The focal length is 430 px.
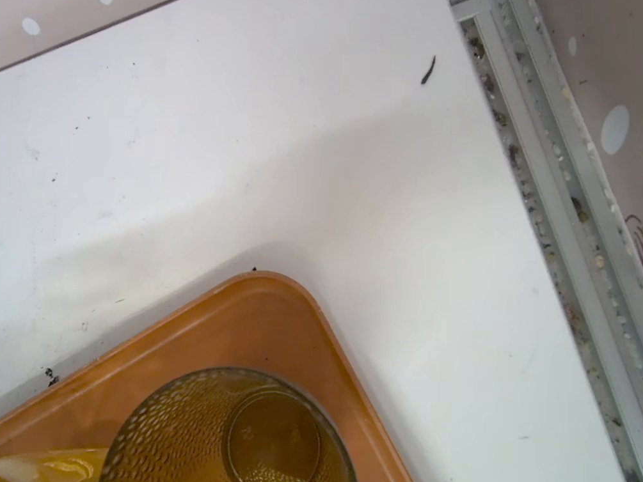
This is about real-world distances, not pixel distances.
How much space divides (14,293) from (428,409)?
0.781ft

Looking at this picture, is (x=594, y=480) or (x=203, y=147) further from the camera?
(x=203, y=147)

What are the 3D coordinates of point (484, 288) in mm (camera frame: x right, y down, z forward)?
(81, 23, 223)

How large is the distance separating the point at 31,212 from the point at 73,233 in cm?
3.1

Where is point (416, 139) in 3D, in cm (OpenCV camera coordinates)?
(4.9, -4.9, 24.2)

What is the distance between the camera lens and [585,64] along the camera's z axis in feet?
0.902

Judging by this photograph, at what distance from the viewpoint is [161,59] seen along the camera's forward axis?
0.858 ft

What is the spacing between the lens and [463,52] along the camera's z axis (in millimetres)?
251

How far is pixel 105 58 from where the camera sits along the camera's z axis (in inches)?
10.39

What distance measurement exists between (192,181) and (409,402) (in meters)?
0.161

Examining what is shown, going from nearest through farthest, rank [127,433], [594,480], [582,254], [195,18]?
[127,433]
[594,480]
[582,254]
[195,18]

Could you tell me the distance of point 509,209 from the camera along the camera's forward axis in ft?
0.756

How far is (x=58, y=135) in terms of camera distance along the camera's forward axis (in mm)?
255

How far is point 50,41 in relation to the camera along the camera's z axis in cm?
28.0

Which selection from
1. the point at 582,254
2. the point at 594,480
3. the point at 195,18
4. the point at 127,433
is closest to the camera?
the point at 127,433

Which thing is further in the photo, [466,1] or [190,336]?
[466,1]

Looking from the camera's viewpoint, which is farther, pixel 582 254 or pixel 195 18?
pixel 195 18

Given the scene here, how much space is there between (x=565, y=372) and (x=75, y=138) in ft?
0.958

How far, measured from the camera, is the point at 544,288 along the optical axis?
222 millimetres

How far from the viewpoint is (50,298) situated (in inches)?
9.19

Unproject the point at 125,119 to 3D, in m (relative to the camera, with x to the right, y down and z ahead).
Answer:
(-0.117, -0.066, 0.255)

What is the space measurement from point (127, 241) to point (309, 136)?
117 mm

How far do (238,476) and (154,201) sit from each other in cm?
14.7
